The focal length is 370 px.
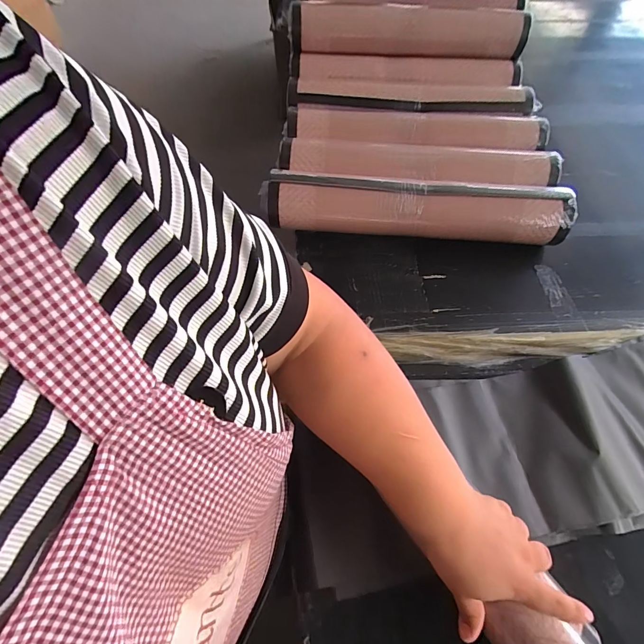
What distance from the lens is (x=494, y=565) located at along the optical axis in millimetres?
315

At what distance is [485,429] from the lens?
1.638ft

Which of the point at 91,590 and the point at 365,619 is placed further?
the point at 365,619

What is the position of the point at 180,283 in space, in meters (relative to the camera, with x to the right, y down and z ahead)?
(-0.072, -0.019, 0.186)

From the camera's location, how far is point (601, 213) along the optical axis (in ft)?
2.20

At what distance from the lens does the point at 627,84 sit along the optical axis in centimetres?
89.4

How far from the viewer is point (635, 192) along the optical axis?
2.279 ft

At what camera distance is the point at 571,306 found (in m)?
0.59

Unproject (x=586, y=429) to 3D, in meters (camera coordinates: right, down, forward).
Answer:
(0.342, 0.140, 0.473)

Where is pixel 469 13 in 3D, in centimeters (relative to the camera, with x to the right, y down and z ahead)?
(29.7, -62.0, 73.6)

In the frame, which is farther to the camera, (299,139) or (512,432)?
(299,139)

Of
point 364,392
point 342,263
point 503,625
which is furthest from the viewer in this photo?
point 342,263

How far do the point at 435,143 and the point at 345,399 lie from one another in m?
0.57

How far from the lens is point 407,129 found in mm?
696

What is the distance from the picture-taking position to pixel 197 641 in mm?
236

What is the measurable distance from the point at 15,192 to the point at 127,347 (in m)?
0.07

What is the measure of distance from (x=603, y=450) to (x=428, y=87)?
71.6cm

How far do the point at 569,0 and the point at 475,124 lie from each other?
2.903 ft

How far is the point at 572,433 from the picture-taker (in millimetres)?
471

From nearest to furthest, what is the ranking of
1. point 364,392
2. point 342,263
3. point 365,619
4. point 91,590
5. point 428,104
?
1. point 91,590
2. point 364,392
3. point 365,619
4. point 342,263
5. point 428,104

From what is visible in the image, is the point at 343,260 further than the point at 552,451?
Yes

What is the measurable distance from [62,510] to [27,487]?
0.057ft

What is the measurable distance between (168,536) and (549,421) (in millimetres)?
480
